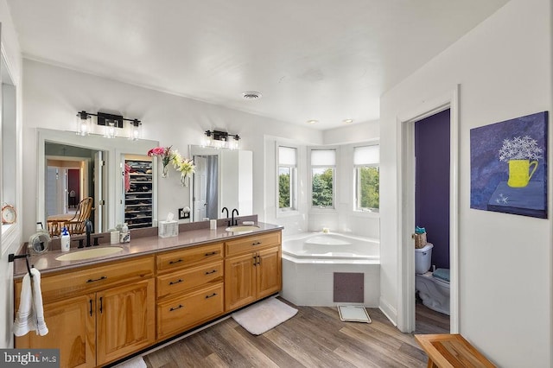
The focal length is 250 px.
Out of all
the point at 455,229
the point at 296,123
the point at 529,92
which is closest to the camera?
the point at 529,92

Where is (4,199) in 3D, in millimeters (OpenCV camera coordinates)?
(-1841, 108, 1681)

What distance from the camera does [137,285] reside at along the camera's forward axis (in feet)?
6.81

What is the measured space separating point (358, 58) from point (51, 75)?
2.64 m

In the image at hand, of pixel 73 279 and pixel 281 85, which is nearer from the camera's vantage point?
pixel 73 279

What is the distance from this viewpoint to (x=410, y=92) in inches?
92.5

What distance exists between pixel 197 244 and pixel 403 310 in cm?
217

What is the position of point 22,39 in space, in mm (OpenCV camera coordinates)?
(-1835, -1047, 1795)

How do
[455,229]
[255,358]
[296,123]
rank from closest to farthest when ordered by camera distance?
[455,229]
[255,358]
[296,123]

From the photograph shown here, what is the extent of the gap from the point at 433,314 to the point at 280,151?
10.6ft

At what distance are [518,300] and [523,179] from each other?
0.65 meters

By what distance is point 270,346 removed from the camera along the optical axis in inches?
90.0

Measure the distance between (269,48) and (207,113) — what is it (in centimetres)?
156

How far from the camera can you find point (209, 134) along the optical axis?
3.21m

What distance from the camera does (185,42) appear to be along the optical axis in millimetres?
1833

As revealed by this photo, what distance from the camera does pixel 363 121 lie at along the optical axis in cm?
416

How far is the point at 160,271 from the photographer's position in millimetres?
2201

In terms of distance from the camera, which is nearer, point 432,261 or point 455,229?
point 455,229

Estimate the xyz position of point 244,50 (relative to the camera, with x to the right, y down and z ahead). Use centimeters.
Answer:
(-25, -104, 194)

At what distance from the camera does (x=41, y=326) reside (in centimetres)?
149

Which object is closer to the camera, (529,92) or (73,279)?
(529,92)

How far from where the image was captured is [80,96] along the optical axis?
231 cm

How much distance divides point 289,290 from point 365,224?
2009 millimetres
